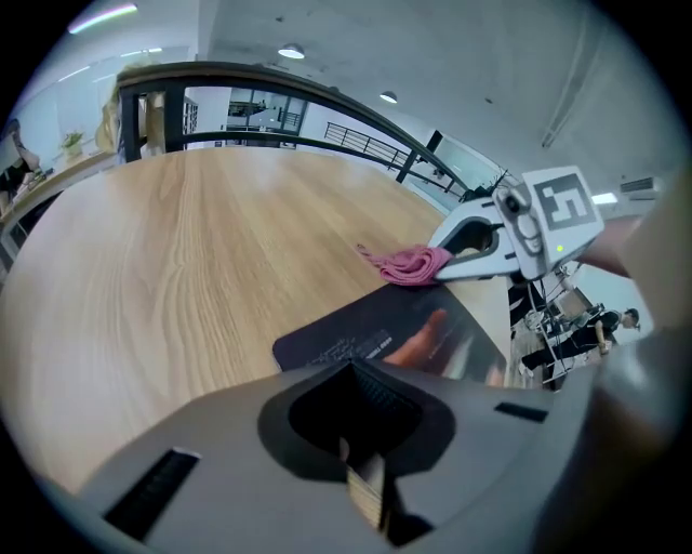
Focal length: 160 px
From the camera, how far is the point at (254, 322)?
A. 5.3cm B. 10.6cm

B

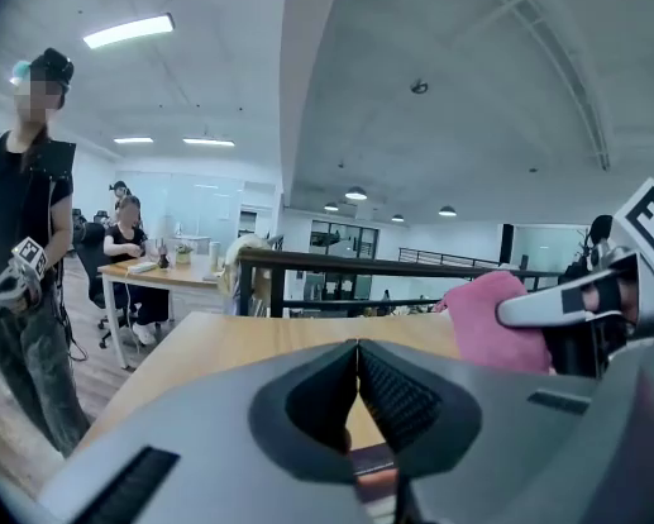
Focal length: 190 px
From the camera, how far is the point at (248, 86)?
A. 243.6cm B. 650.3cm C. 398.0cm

A

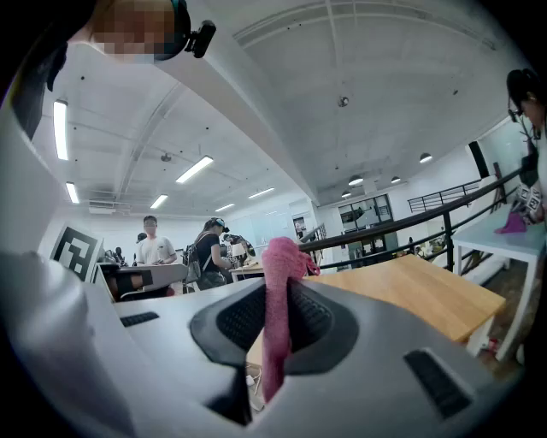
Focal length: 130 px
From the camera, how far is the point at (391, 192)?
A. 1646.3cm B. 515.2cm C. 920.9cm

B

